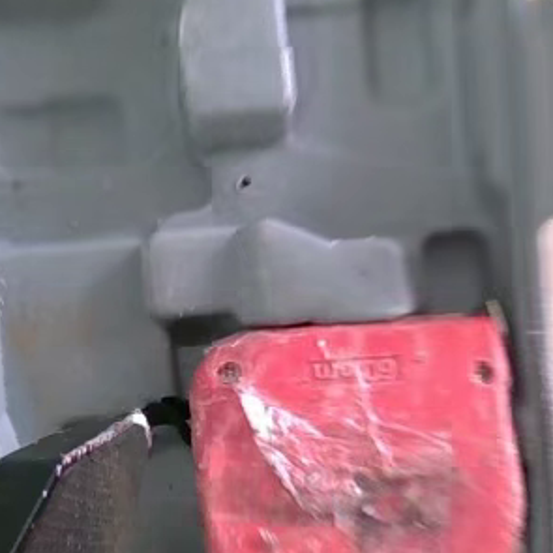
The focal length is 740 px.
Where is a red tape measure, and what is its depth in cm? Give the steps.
Pixel: (362, 480)
Opposite edges: (201, 506), (522, 474)
Size in the image = √((522 - 201)² + (506 - 474)²) = 323 px
Physical size ≈ 5.6 cm
Depth = focal length × physical size / size in the image = 740 × 5.6 / 323 = 12.8 cm
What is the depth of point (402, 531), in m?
0.123
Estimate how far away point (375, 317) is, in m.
0.133
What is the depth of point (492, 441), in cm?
13.1
